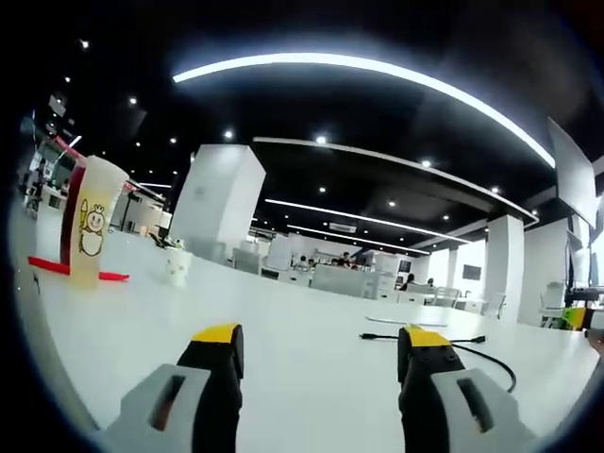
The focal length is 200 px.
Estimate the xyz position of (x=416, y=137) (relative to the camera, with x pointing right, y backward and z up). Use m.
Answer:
(1.478, -2.477, 1.414)

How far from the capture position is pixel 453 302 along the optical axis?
226.9 cm

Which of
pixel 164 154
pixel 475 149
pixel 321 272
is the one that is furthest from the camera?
pixel 164 154

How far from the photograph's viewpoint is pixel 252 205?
364.4cm

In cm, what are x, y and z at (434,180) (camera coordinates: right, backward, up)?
(224.0, -326.8, 98.1)

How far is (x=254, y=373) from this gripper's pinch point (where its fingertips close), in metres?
0.125

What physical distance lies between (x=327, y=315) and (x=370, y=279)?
807 mm

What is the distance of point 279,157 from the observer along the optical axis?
3.810 meters

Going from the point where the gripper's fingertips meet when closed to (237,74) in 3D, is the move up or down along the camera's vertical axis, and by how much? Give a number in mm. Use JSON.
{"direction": "up", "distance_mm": 2146}

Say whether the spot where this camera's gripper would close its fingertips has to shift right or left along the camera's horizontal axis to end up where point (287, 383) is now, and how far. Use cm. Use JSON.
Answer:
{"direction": "left", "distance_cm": 2.9}

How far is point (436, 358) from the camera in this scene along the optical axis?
7.1cm

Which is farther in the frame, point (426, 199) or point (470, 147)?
point (426, 199)

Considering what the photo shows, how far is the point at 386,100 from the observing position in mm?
2021

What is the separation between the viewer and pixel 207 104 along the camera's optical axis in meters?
2.410

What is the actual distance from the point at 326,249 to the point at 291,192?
72.66 inches

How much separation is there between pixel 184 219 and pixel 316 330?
3.188 metres

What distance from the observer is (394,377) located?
196 mm

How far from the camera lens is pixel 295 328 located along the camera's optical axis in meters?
0.356

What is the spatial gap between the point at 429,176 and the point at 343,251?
3176mm

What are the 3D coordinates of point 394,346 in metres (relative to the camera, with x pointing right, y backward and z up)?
(0.148, -0.321, -0.224)

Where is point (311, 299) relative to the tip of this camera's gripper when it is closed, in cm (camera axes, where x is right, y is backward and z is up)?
(-2.1, -64.8, -22.2)

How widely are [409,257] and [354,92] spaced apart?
17.065 ft

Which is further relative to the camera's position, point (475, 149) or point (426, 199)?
point (426, 199)

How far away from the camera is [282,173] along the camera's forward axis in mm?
4380

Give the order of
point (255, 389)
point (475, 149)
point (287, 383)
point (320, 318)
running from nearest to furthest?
point (255, 389)
point (287, 383)
point (320, 318)
point (475, 149)

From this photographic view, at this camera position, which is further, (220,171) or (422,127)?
(220,171)

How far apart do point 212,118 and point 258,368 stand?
383.9 cm
